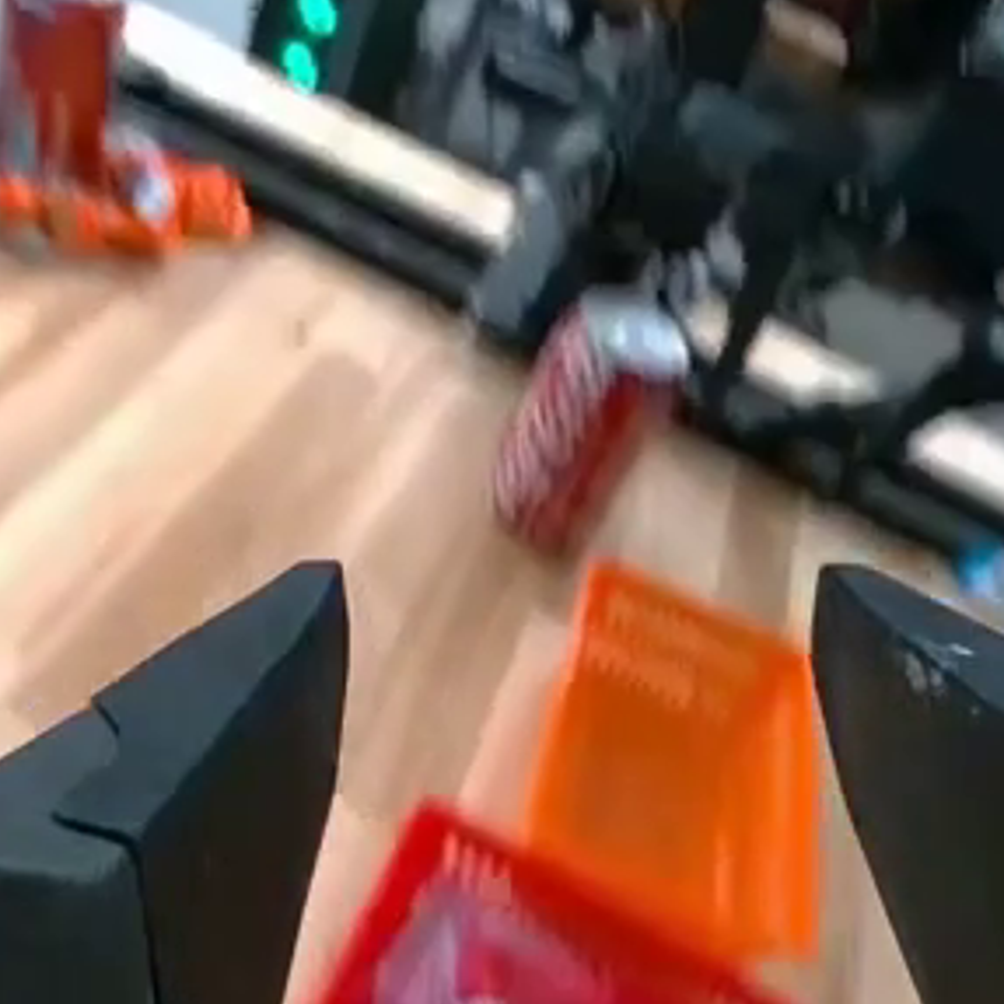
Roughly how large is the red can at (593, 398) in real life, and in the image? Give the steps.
Physical size ≈ 13.2 cm
Opposite edges: (511, 526), (654, 306)
Apparent size = sqrt((654 - 511)^2 + (526 - 306)^2) = 262 px
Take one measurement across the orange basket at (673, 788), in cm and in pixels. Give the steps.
Physical size ≈ 11.7 cm
Opposite edges: (546, 729), (818, 798)
Apparent size = sqrt((818 - 546)^2 + (798 - 729)^2) = 281 px
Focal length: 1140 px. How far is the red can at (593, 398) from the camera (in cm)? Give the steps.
Distance = focal length * physical size / apparent size = 1140 * 13.2 / 262 = 57.4 cm
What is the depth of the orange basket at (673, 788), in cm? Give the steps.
Distance = focal length * physical size / apparent size = 1140 * 11.7 / 281 = 47.5 cm
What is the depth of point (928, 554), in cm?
71.7
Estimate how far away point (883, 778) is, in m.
0.091
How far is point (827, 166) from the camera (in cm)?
38.3
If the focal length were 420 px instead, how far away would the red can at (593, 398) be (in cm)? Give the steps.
Distance = focal length * physical size / apparent size = 420 * 13.2 / 262 = 21.2 cm
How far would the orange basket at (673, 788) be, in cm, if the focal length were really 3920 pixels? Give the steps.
Distance = focal length * physical size / apparent size = 3920 * 11.7 / 281 = 163.2 cm
